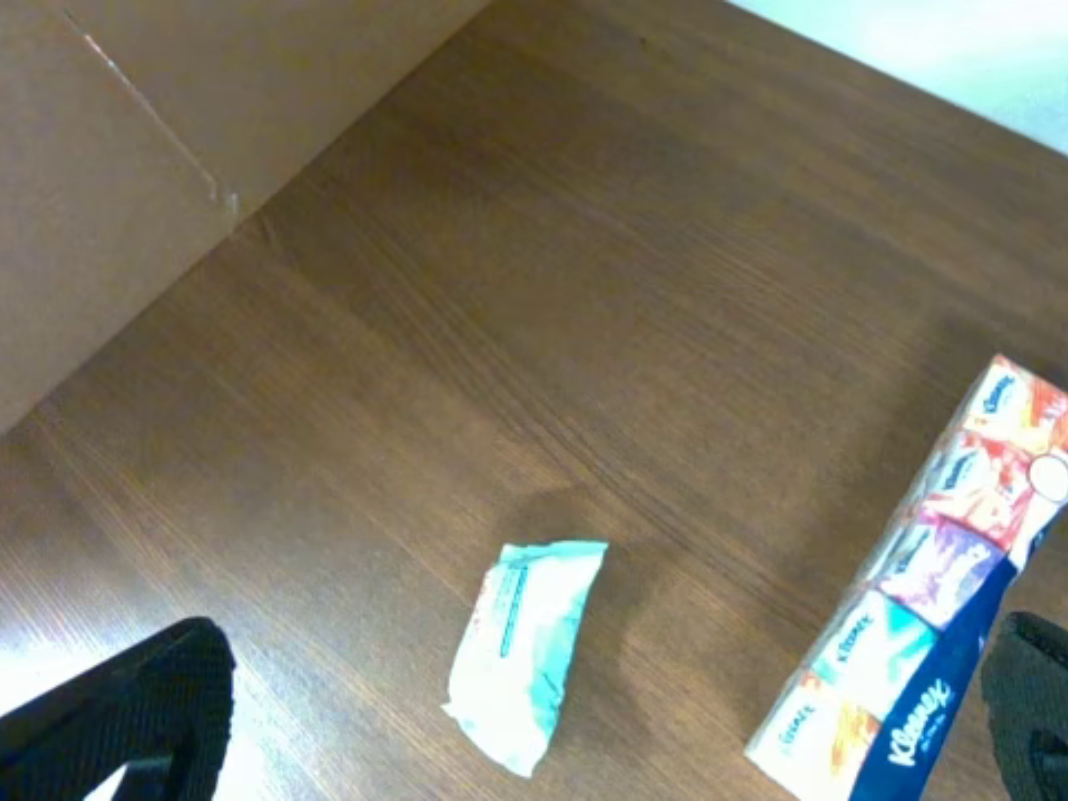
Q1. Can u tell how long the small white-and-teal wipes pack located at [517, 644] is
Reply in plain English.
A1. Around 111 mm long.

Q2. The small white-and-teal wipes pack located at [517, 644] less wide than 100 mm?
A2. Yes.

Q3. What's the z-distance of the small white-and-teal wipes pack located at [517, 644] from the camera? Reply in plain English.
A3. 388 mm from the camera.

